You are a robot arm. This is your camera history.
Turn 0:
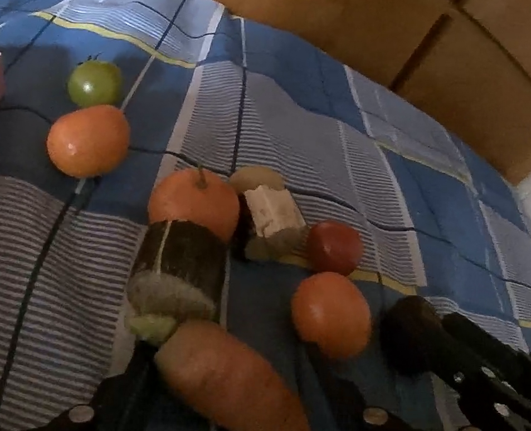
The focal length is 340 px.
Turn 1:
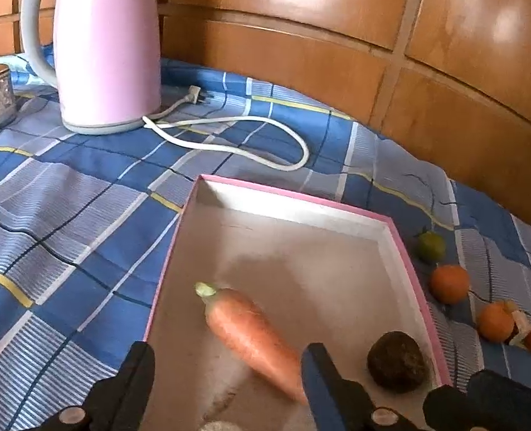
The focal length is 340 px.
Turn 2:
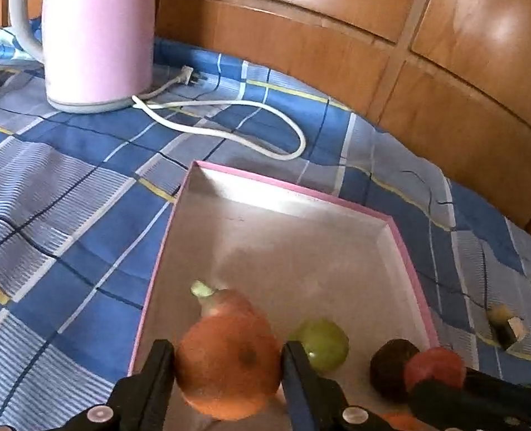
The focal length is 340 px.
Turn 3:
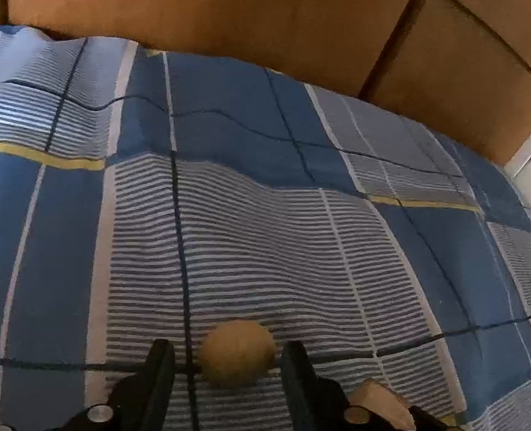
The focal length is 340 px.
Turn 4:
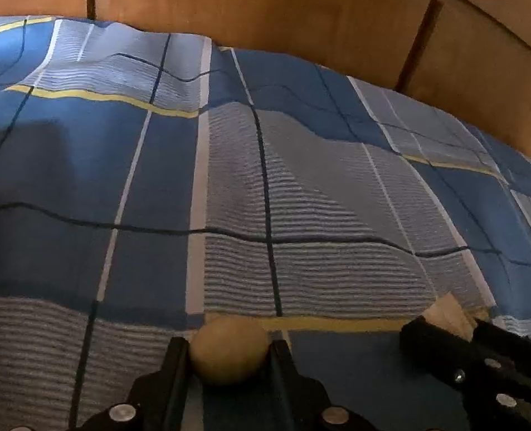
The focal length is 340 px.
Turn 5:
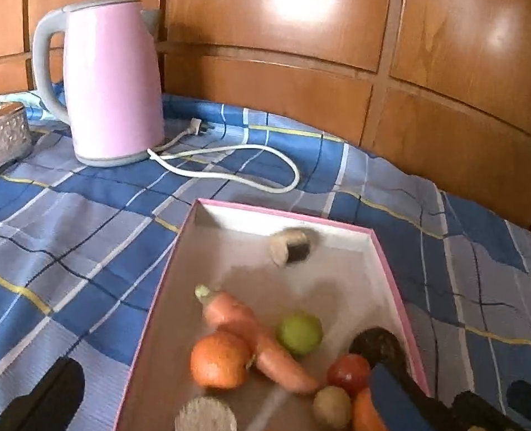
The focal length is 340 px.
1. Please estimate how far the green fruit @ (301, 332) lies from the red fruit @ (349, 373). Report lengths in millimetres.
43 mm
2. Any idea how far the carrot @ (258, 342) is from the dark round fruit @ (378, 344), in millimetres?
89 mm
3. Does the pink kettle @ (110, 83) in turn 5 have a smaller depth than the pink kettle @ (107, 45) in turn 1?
No
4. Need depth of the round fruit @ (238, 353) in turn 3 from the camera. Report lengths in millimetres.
112 mm
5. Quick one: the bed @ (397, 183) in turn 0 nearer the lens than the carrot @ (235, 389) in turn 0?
No
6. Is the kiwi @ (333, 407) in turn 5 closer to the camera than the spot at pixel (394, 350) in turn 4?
No
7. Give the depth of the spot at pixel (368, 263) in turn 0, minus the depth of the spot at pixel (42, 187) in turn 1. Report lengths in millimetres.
-89 mm
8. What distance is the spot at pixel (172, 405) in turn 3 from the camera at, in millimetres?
107 mm
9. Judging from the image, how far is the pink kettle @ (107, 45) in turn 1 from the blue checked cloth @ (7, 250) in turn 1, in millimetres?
265 mm
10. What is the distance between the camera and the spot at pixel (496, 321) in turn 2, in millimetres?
284 mm
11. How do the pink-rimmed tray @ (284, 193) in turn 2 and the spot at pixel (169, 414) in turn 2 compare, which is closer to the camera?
The spot at pixel (169, 414) in turn 2
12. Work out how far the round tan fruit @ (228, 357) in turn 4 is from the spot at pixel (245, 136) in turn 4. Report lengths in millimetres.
143 mm
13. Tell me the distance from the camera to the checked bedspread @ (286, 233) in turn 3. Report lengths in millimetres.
179 mm
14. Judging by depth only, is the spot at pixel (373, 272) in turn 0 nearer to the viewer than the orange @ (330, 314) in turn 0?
No
